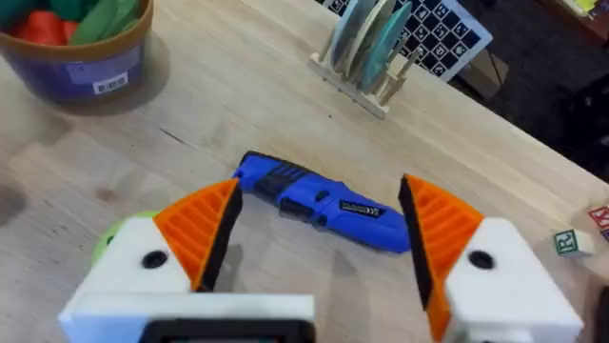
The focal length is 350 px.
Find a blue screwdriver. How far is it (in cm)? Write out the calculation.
Pixel: (319, 202)
Edge pixels: (316, 226), (333, 180)
Size in pixels = √((333 - 316)² + (226 - 180)²) = 49 px
Actual size ≈ 5.1 cm
Depth = focal length · actual size / size in pixels = 350 · 5.1 / 49 = 36.4 cm
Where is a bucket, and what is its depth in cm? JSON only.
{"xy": [81, 72], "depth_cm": 29.3}
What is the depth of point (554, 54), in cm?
245.4
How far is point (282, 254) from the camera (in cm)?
35.4
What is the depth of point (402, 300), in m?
0.38
